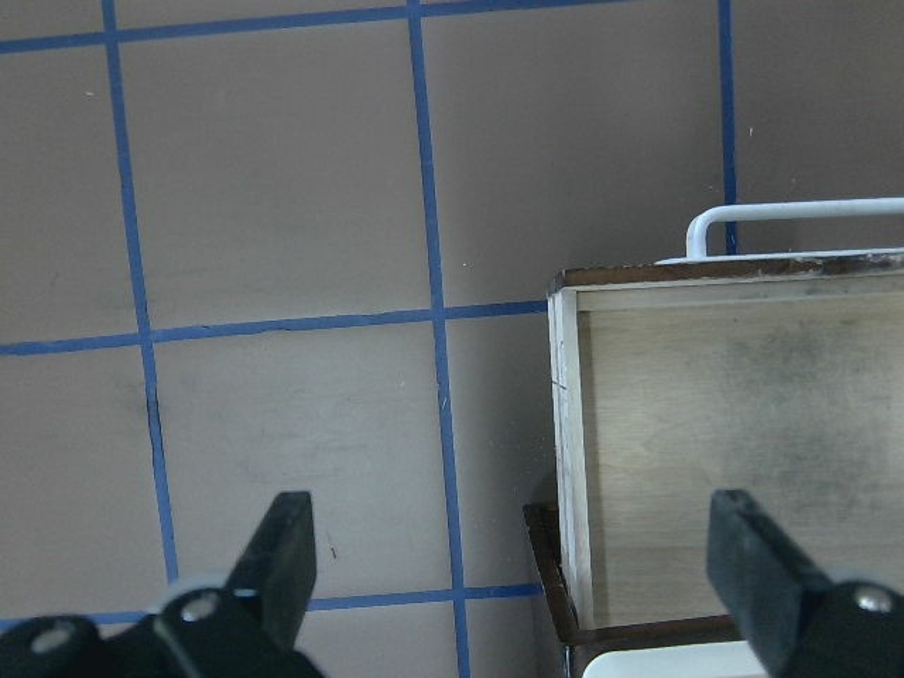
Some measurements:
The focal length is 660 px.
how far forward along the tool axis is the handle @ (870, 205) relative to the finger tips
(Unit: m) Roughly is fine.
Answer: ~0.24 meters
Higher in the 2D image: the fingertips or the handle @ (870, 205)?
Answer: The handle @ (870, 205)
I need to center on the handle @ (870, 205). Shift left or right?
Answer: Right
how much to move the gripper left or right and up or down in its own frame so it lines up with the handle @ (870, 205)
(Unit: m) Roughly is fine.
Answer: Right 0.22 meters; up 0.07 meters
